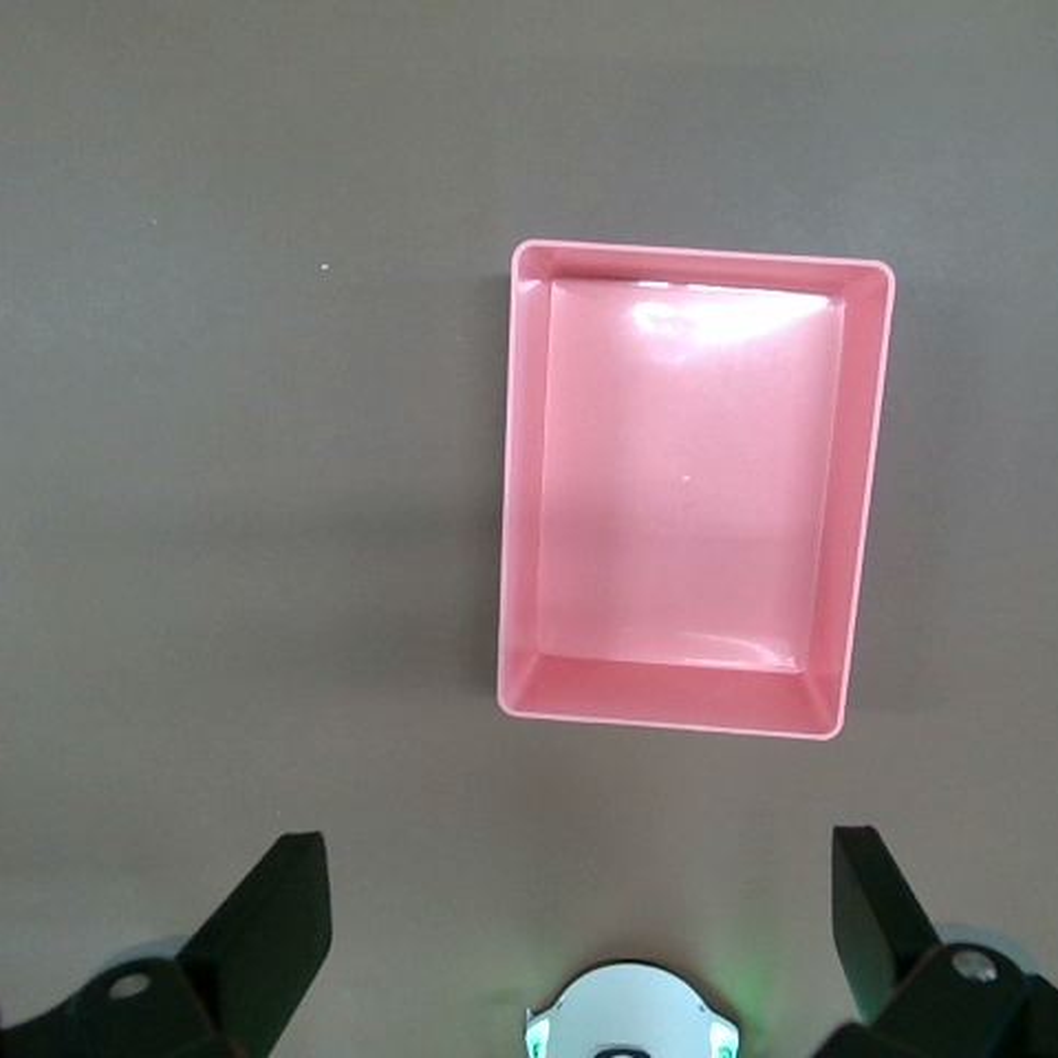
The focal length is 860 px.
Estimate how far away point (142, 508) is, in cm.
68.7
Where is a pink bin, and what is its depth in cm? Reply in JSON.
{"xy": [686, 693], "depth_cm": 64.8}
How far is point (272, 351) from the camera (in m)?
0.656
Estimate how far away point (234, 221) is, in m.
0.637
